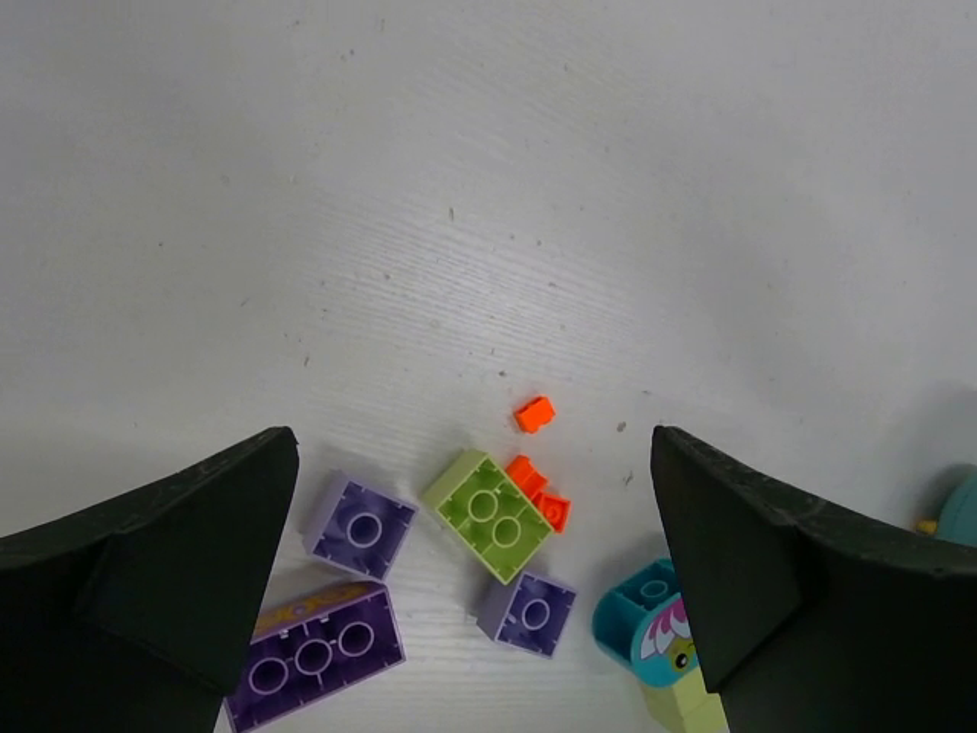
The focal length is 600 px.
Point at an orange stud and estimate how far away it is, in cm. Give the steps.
Location: (538, 411)
Edges: (519, 425), (550, 404)
Size in pixels = sqrt((550 - 519)^2 + (425 - 404)^2) = 37 px
Actual size: about 1.8 cm
Depth = focal length * actual size / size in pixels = 600 * 1.8 / 37 = 29.2 cm
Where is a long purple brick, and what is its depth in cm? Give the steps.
Location: (330, 640)
Edges: (286, 607), (325, 695)
Size in pixels = sqrt((325 - 286)^2 + (695 - 607)^2) = 96 px
Actual size: about 3.5 cm
Depth = focal length * actual size / size in pixels = 600 * 3.5 / 96 = 21.9 cm
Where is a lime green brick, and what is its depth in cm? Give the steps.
Location: (477, 500)
Edges: (448, 471), (532, 557)
Size in pixels = sqrt((532 - 448)^2 + (557 - 471)^2) = 120 px
Actual size: about 5.1 cm
Depth = focal length * actual size / size in pixels = 600 * 5.1 / 120 = 25.5 cm
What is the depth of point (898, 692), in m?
0.063
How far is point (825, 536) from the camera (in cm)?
7.8
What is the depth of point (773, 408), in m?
0.342
